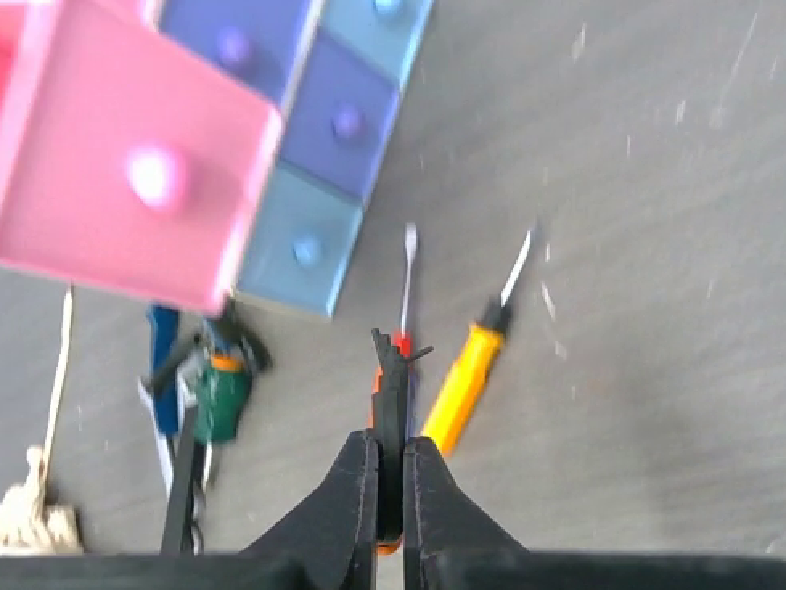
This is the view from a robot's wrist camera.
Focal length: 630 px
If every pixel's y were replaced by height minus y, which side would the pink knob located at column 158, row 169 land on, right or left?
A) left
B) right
A
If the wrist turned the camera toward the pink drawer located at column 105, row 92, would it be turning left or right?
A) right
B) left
B
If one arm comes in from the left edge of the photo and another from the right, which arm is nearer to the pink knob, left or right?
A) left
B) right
A
